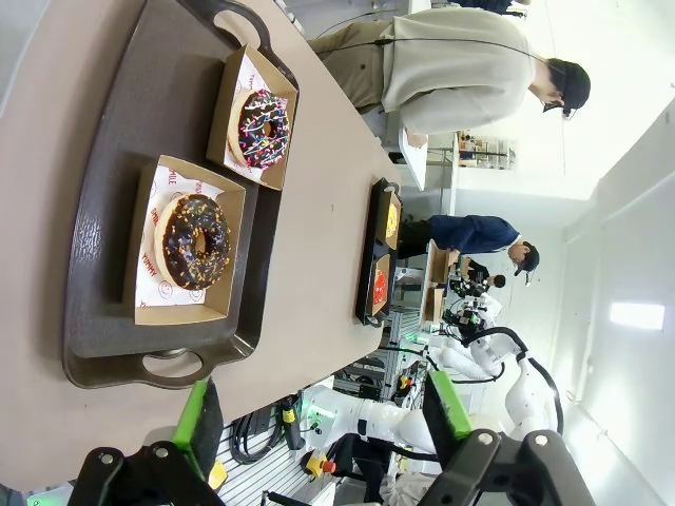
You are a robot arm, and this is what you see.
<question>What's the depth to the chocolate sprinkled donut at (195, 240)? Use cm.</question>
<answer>The chocolate sprinkled donut at (195, 240) sits about 34.7 centimeters away.</answer>
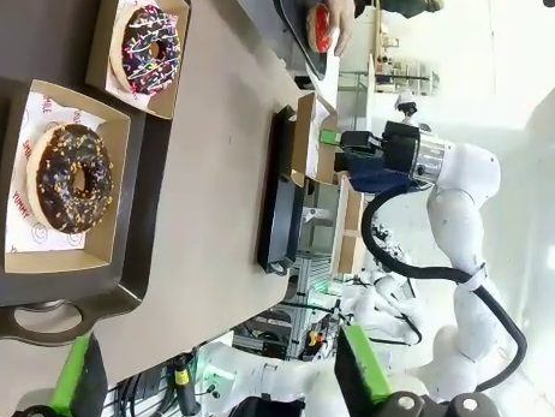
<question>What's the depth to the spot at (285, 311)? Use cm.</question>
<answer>The spot at (285, 311) sits about 278.3 centimeters away.</answer>
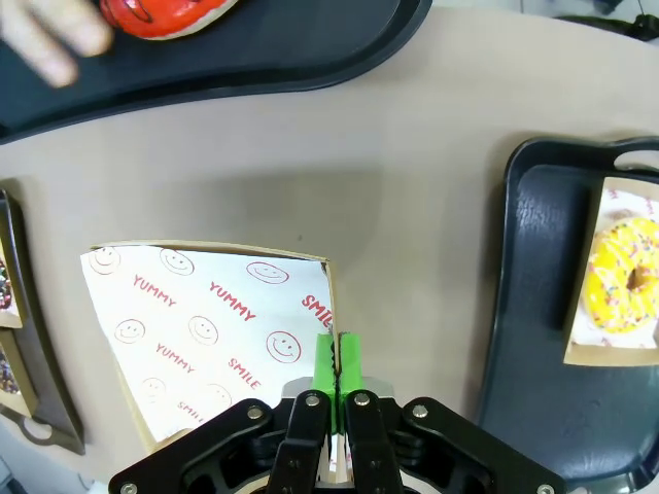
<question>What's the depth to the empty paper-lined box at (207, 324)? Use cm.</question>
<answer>The empty paper-lined box at (207, 324) sits about 15.3 centimeters away.</answer>
